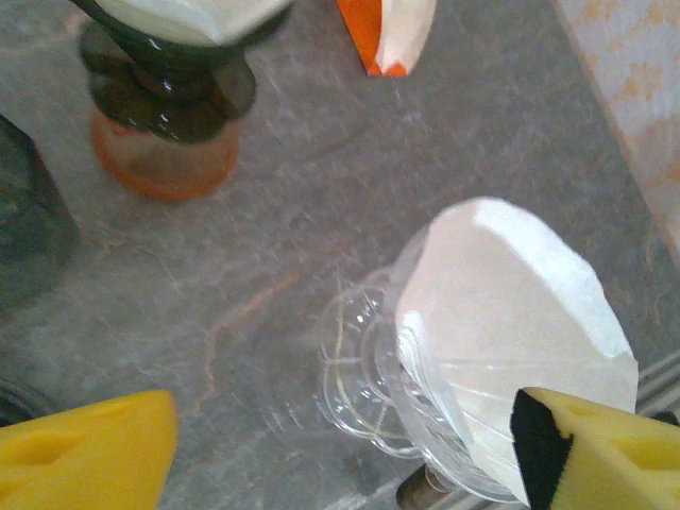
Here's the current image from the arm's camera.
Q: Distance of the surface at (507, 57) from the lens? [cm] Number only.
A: 54.6
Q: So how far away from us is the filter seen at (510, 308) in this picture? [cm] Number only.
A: 17.0
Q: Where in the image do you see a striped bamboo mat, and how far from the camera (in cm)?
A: No striped bamboo mat in view
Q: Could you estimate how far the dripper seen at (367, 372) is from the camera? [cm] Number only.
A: 33.4
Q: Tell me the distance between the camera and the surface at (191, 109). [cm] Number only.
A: 23.9
